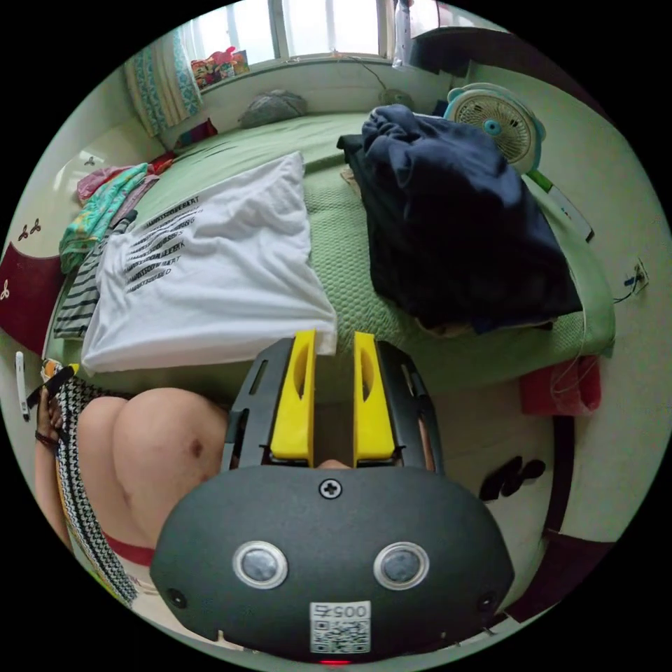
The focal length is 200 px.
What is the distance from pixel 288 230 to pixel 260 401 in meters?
0.253

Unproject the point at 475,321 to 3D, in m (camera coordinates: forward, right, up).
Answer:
(0.134, 0.113, 0.014)

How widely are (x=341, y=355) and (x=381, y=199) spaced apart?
16.0 cm

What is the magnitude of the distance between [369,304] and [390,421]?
5.97 inches

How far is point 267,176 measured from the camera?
0.276 meters

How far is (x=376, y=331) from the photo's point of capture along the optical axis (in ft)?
0.661

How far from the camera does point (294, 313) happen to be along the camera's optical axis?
20.5 cm

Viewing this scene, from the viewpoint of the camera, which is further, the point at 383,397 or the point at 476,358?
the point at 476,358

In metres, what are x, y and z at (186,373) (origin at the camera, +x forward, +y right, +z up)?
(0.215, -0.197, -0.046)

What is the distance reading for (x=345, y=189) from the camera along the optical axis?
10.94 inches

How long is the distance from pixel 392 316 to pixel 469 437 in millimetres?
690

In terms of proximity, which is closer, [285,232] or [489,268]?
[489,268]

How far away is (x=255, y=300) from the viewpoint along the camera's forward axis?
21.6 cm

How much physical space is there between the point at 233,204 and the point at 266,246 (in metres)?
0.141

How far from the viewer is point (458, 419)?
0.598 meters

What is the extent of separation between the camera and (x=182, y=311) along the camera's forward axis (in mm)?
219

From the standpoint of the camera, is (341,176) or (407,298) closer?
(407,298)

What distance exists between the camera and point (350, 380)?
8.78 inches

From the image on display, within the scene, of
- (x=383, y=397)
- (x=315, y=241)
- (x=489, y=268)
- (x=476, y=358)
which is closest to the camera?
(x=383, y=397)

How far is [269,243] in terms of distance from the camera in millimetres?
243

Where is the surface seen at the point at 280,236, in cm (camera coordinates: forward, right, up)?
(24.9, -7.7, 14.4)

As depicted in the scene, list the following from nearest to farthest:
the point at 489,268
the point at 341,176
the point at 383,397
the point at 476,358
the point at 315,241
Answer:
the point at 383,397
the point at 489,268
the point at 476,358
the point at 315,241
the point at 341,176

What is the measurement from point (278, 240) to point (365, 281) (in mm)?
137
